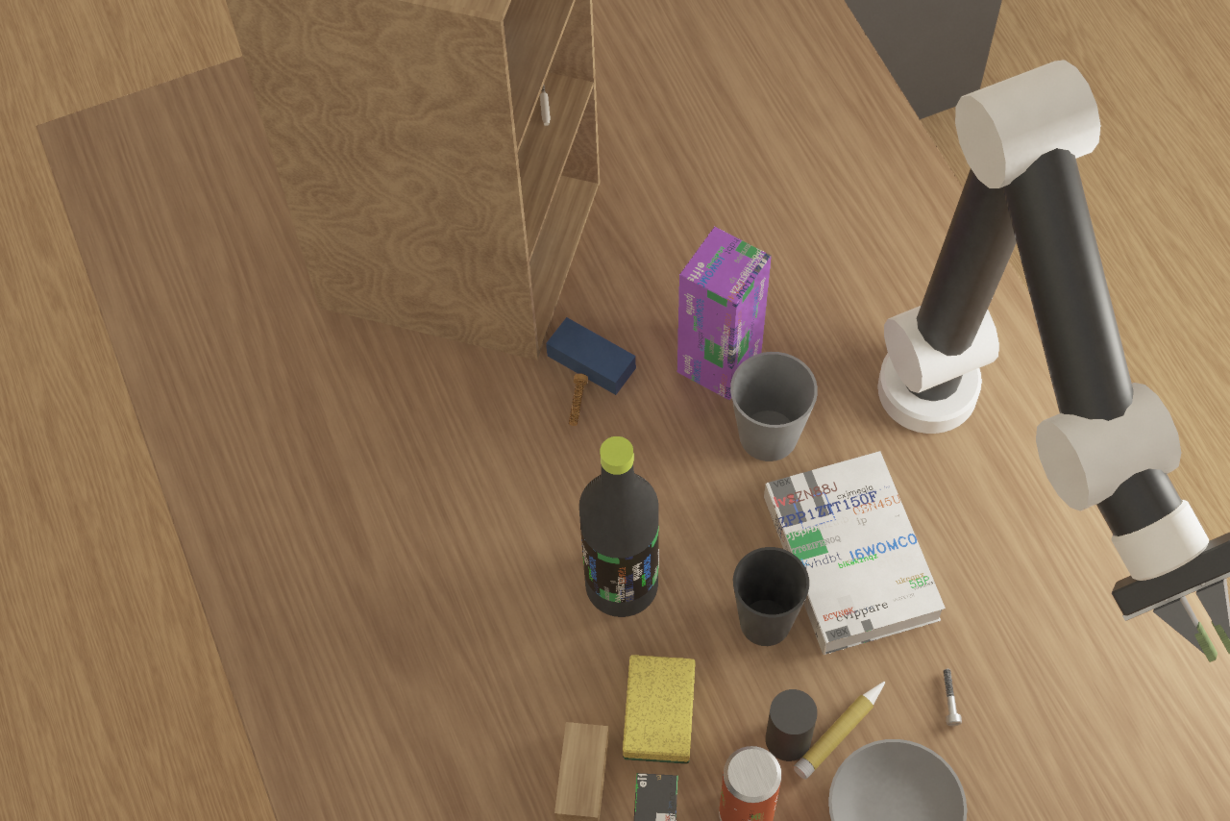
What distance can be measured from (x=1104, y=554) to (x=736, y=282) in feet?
1.584

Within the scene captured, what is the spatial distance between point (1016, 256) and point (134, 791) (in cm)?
154.6

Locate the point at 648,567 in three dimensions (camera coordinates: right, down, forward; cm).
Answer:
(3.3, 15.5, 182.2)

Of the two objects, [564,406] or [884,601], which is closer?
[884,601]

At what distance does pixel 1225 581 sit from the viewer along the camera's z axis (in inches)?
61.72

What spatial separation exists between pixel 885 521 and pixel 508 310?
45.5cm

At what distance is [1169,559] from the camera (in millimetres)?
1543

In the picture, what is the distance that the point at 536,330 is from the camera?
2006 mm

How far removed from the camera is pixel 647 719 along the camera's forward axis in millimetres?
1824

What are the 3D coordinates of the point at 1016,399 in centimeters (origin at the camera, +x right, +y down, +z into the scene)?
(43.7, -1.2, 201.7)

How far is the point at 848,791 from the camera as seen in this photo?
5.916 feet

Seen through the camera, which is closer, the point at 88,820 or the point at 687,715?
the point at 687,715

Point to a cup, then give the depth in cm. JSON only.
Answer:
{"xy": [769, 593], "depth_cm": 189.5}

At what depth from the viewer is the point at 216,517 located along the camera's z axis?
1.967 metres

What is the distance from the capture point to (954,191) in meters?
2.148

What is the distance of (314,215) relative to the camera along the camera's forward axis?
1914 mm

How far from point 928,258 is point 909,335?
0.813 ft

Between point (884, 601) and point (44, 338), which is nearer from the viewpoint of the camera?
point (884, 601)

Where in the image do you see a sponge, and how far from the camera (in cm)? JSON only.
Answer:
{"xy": [659, 709], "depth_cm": 182.9}
